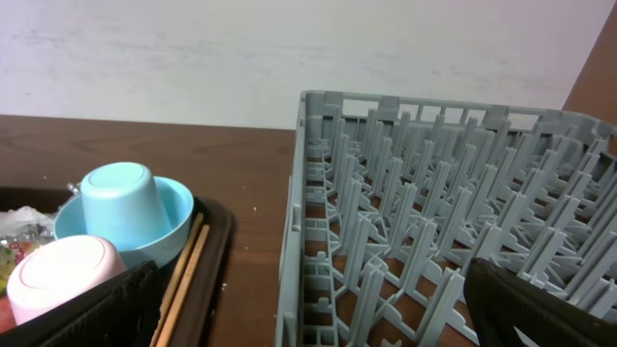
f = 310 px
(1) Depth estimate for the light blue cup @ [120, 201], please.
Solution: Its depth is about 25.6cm.
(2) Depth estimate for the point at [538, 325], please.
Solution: Its depth is about 6.6cm.
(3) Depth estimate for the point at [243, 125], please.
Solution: Its depth is about 61.1cm.
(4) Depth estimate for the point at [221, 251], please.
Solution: Its depth is about 31.9cm.
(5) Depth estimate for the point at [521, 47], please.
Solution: Its depth is about 55.6cm.
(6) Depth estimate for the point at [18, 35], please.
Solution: Its depth is about 51.4cm.
